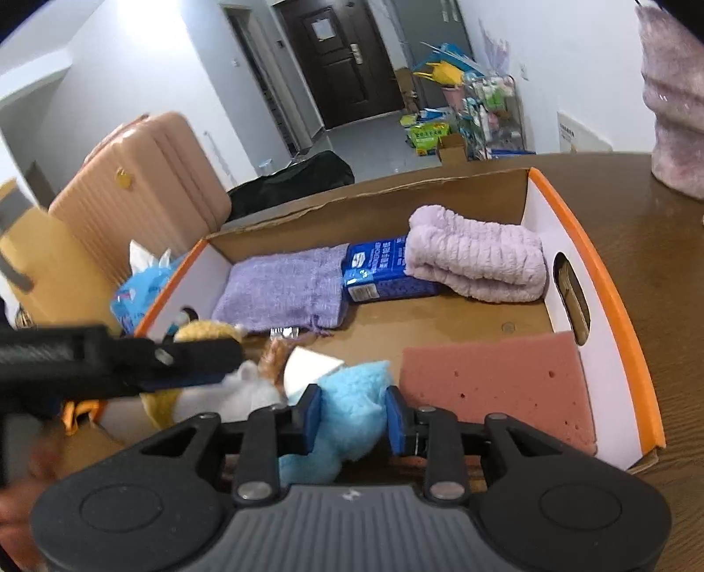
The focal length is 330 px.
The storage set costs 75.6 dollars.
What's the front-to-back distance from the orange-rimmed cardboard box at (616, 308) to the spot at pixel (160, 254), relative to the camera? In inches, please.
About 11.7 inches.
Estimate the real-world distance between the purple knit pouch at (282, 286) and the blue tissue pack at (379, 269). In inches, please.
Roughly 3.2 inches.
Is the purple knit pouch at (282, 286) more than 8 inches from where the picture was taken? True or false?
True
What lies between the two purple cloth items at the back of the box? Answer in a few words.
A small blue packet
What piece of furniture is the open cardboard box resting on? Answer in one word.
Table
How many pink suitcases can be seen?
There is one pink suitcase.
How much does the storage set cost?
The storage set costs 75.6 dollars.
please estimate depth for the tan suitcase at (145, 176)
In inches, please.
Close to 12.9 inches.
